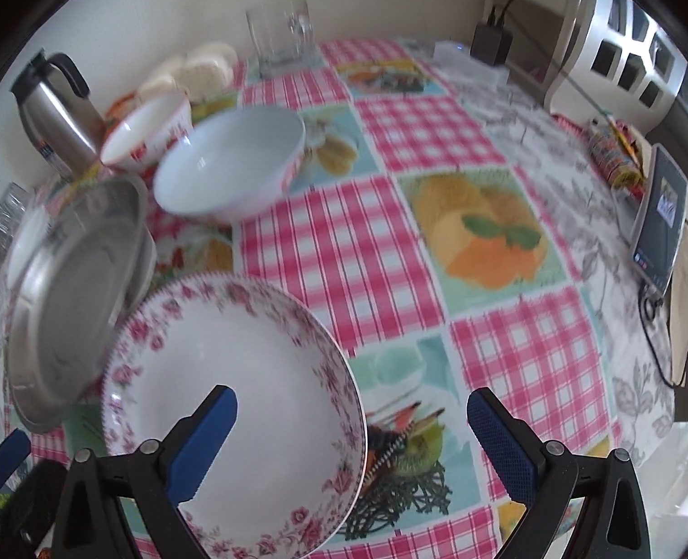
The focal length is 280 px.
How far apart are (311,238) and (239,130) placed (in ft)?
0.377

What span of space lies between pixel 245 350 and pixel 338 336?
5.8 centimetres

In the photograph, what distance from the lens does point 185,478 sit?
5.6 cm

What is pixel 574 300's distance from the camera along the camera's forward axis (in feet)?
0.530

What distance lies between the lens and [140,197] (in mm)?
157

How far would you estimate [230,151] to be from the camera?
199mm

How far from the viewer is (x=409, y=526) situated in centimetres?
11.3

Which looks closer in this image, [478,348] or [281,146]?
[478,348]

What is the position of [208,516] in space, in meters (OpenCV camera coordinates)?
(-0.089, 0.147, 0.112)

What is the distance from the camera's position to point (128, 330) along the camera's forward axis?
144 millimetres

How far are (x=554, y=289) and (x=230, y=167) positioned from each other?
26.7 centimetres

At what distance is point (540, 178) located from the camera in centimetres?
21.1

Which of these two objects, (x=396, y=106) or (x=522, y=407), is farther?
(x=396, y=106)

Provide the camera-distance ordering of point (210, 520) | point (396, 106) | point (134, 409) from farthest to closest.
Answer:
1. point (396, 106)
2. point (134, 409)
3. point (210, 520)

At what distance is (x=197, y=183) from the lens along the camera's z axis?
19.0 cm

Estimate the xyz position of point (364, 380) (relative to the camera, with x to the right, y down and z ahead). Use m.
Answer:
(0.012, 0.058, 0.153)

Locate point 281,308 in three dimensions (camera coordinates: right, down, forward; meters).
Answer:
(-0.035, 0.016, 0.151)

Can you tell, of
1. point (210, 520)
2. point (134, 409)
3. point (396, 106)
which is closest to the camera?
point (210, 520)

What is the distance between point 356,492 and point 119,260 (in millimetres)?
235

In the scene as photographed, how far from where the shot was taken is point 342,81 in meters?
0.283

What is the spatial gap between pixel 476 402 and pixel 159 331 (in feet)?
0.623

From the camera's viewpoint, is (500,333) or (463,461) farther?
(500,333)

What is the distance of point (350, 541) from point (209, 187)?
0.265 m
